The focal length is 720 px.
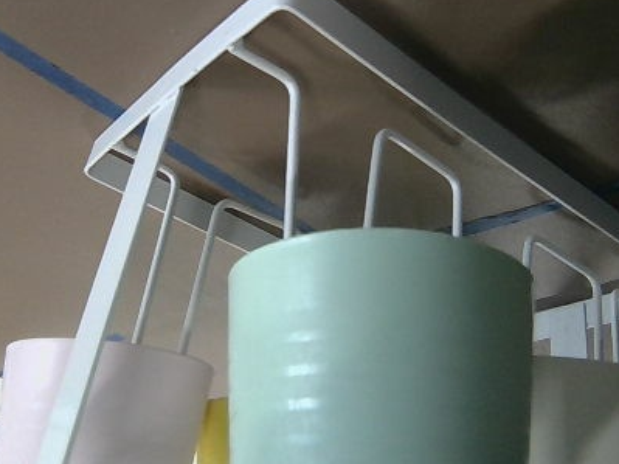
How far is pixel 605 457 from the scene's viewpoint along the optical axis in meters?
0.193

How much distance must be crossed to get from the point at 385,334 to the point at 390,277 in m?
0.012

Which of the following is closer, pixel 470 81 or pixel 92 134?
pixel 470 81

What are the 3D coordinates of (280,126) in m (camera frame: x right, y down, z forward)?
(-0.011, -0.039, 0.264)

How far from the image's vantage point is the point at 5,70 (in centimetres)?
25.6

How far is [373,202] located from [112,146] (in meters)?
0.103

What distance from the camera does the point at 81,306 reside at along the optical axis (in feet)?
1.463

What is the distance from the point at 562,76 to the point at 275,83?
0.093 meters

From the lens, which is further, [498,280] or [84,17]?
[84,17]

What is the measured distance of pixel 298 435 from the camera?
0.146 metres

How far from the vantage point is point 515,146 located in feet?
0.810

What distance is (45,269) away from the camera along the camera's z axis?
1.324 feet

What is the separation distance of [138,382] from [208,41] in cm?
11.4

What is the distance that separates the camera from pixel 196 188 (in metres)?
0.310

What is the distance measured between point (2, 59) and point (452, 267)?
0.183 m

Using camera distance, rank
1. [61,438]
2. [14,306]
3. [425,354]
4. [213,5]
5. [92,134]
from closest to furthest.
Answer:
[425,354], [61,438], [213,5], [92,134], [14,306]

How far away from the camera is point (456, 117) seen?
0.229m

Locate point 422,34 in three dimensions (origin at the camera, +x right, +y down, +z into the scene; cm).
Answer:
(3.4, -5.9, 21.4)

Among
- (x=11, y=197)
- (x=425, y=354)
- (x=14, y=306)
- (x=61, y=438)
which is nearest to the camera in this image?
(x=425, y=354)

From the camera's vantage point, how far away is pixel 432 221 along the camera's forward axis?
309 mm

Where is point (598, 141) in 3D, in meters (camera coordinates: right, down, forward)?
(0.099, -0.031, 0.247)

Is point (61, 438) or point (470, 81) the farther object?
point (470, 81)

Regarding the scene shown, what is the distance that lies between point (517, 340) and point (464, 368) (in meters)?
0.019
